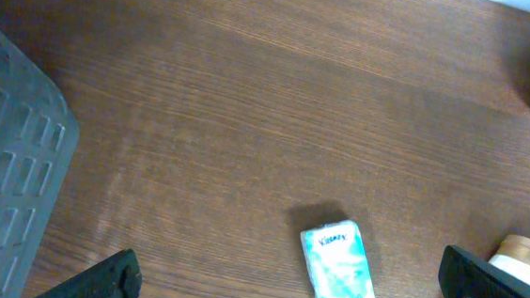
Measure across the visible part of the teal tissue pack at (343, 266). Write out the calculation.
True size: about 5.4 cm
Opposite edges: (309, 274), (367, 261)
Apparent size = sqrt((367 - 309)^2 + (274 - 261)^2) = 59 px
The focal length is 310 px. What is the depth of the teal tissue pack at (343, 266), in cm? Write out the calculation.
Depth = focal length * true size / apparent size = 310 * 5.4 / 59 = 28.4 cm
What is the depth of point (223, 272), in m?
0.29
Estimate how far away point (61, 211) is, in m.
0.28
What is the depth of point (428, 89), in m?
0.36
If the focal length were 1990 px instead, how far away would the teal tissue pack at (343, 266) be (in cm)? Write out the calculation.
Depth = focal length * true size / apparent size = 1990 * 5.4 / 59 = 182.1 cm
